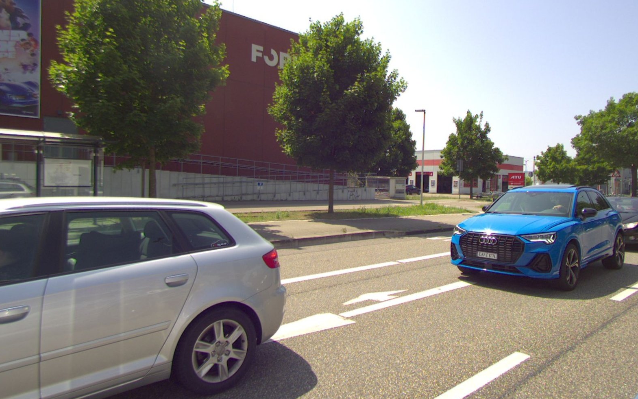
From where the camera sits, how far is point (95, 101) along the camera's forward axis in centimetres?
1110

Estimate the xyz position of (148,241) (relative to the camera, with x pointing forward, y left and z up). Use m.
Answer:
(3.41, 1.41, -0.34)

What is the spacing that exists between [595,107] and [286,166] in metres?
31.0

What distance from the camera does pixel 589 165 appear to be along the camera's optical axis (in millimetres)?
61108

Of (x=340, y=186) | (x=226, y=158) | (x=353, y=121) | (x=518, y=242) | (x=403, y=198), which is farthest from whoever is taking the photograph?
(x=403, y=198)

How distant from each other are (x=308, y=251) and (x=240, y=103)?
1986 cm

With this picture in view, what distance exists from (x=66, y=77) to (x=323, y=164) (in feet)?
29.6

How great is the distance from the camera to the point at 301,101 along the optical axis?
16764 millimetres

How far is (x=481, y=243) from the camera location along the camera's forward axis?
645 centimetres

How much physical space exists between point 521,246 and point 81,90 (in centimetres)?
1142

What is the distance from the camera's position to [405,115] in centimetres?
4295

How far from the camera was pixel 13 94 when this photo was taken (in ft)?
65.5

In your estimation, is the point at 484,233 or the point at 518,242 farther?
the point at 484,233

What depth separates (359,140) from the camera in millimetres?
16295

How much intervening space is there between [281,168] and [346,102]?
15.1 meters

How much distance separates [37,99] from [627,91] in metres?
45.0

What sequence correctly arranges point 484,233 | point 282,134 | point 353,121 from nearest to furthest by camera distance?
point 484,233
point 282,134
point 353,121

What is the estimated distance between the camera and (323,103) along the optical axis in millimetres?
16014

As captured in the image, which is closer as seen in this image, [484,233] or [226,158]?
[484,233]

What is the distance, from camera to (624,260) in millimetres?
8425

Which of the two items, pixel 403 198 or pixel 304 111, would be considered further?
pixel 403 198

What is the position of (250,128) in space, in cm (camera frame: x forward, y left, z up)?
(2808, 477, 475)

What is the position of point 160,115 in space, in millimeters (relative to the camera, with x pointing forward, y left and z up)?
(12135, 4719, 2415)
